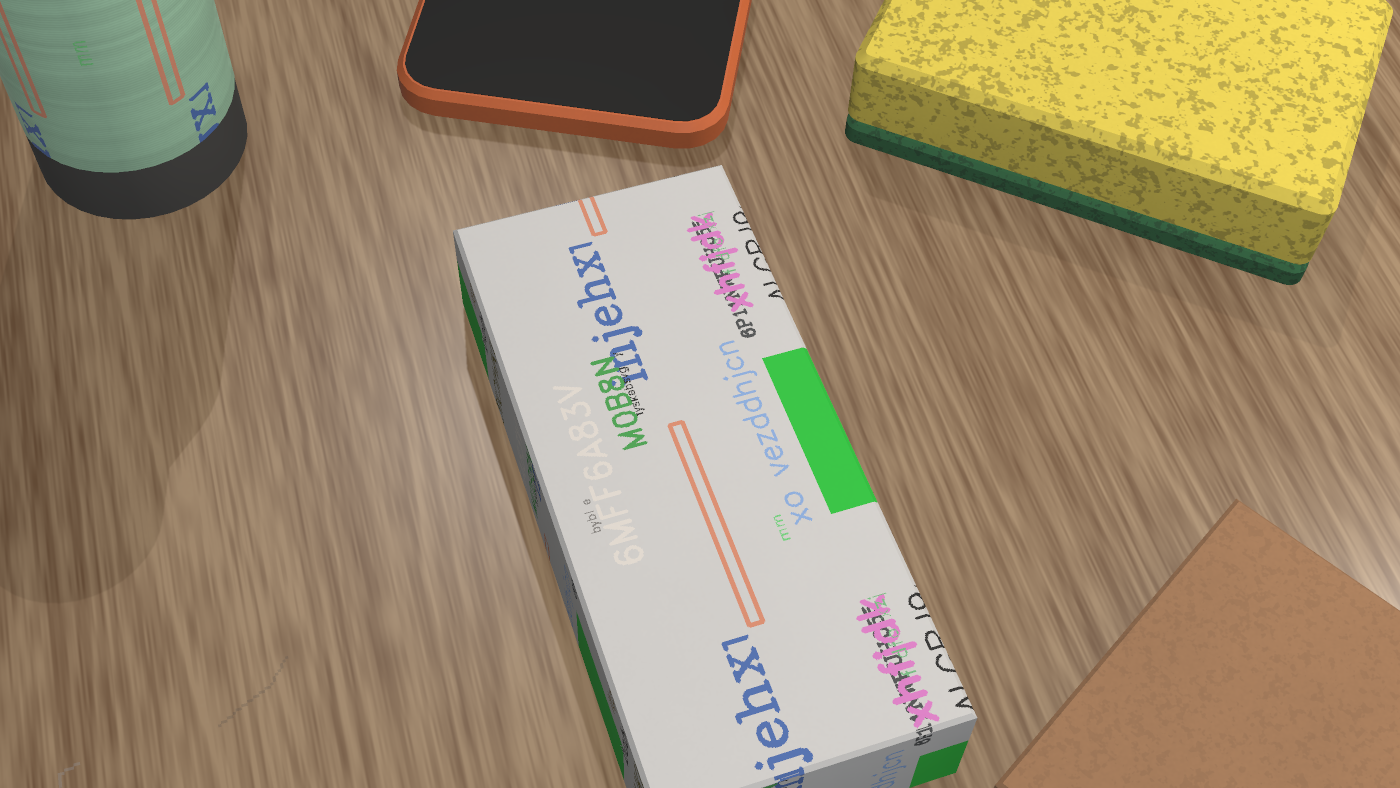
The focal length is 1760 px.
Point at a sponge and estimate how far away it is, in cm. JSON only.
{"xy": [1135, 111], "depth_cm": 36.0}
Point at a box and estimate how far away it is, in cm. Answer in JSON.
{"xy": [704, 501], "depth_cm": 30.7}
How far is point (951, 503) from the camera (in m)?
0.337
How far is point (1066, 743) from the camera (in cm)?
28.6
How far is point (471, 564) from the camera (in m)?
0.327
